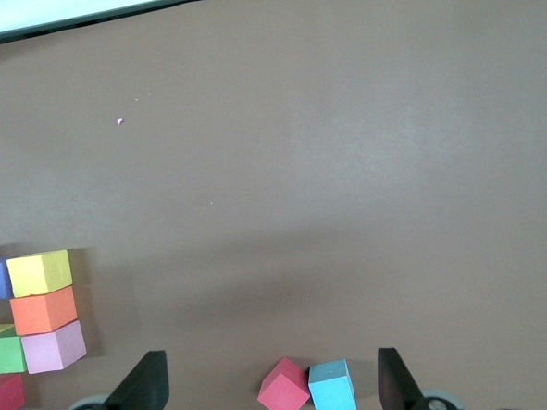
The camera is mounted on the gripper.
Tell me the end-effector-frame translation to the stray blue block at <330, 384>. Give it in cm.
Answer: 6.6 right; 23.2 down; 36.1 forward
